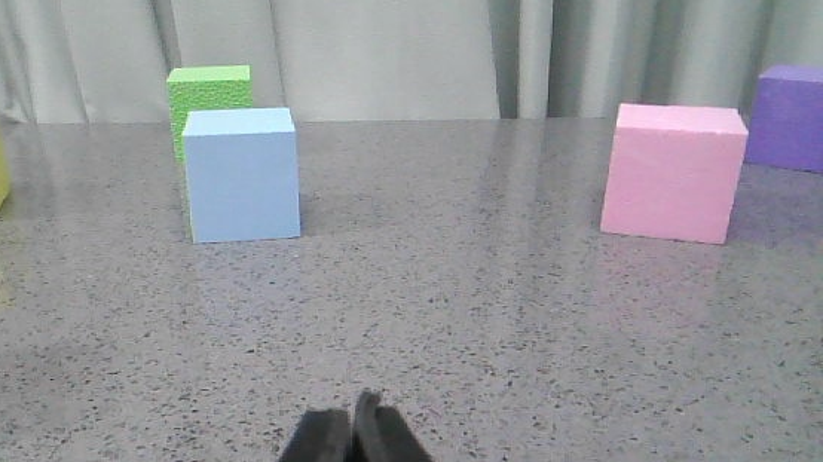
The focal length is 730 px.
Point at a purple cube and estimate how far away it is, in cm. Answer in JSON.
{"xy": [785, 138], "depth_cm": 50.3}
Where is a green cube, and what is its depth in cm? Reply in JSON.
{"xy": [201, 86], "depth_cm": 53.1}
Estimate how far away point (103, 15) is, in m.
0.637
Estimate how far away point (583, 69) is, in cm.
67.3
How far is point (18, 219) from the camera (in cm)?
45.0
